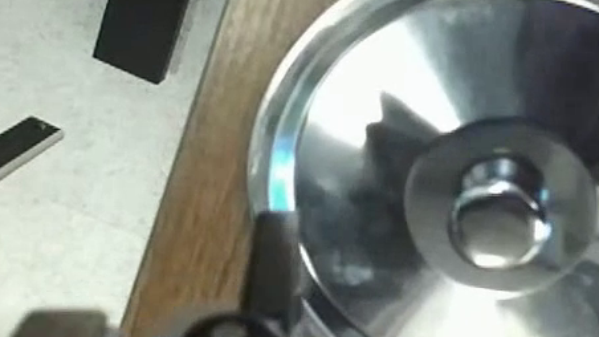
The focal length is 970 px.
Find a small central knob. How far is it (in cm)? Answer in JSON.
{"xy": [497, 224], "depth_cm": 17.9}
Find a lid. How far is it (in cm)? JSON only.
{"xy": [514, 145], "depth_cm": 17.9}
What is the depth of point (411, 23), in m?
0.18
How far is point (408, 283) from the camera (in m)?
0.19
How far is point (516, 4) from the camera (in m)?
0.17
